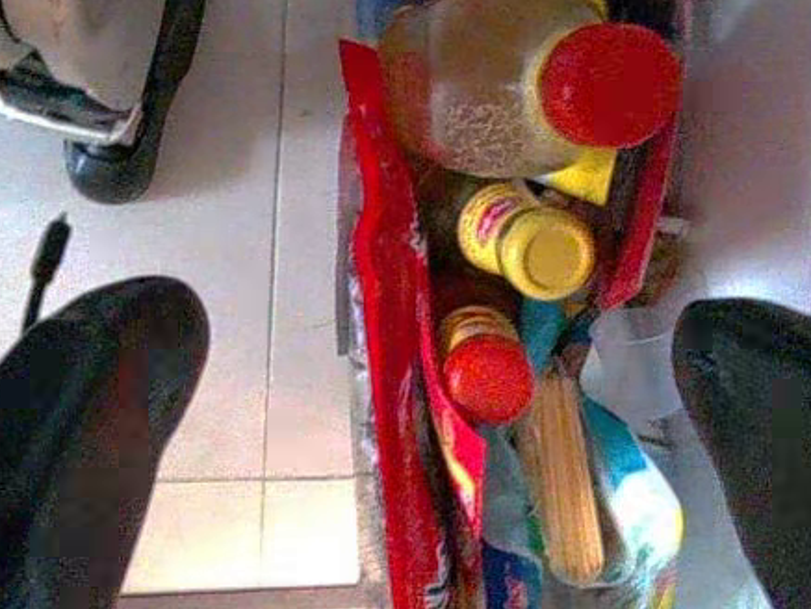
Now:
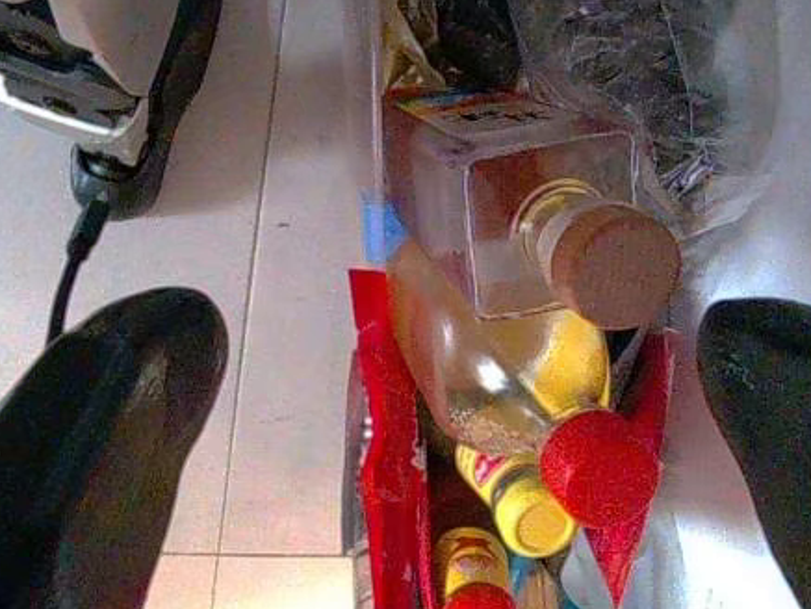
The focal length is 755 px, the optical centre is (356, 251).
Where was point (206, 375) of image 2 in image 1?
on the gripper
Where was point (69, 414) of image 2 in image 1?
on the gripper
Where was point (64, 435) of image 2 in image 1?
on the gripper
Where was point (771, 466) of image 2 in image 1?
on the gripper
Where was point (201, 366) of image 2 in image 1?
on the gripper
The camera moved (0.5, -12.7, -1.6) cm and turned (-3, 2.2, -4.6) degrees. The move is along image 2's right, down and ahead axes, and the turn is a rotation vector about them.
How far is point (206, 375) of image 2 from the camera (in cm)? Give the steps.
Same point in image 1: it moves with the camera, so can't triangulate
Depth by eye ≈ 9.6 cm
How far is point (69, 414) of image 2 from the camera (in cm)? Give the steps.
Same point in image 1: it moves with the camera, so can't triangulate
Depth by eye ≈ 6.6 cm
